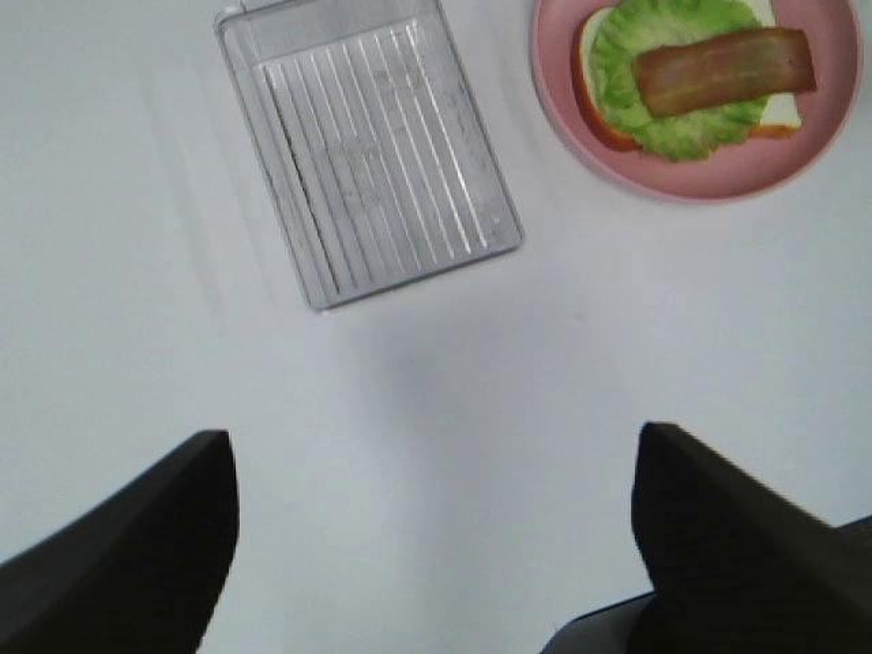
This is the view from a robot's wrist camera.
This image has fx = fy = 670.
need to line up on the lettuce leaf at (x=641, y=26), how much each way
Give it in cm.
Right: 13.6 cm and up: 8.0 cm
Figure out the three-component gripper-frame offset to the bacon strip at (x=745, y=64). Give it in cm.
Right: 19.7 cm, up: 5.8 cm and forward: 33.7 cm
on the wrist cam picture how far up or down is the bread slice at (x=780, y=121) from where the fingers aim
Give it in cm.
Up: 2.4 cm
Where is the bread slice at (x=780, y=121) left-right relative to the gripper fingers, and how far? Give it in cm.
Right: 22.2 cm
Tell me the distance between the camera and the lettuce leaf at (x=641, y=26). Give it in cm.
Approx. 42.8 cm
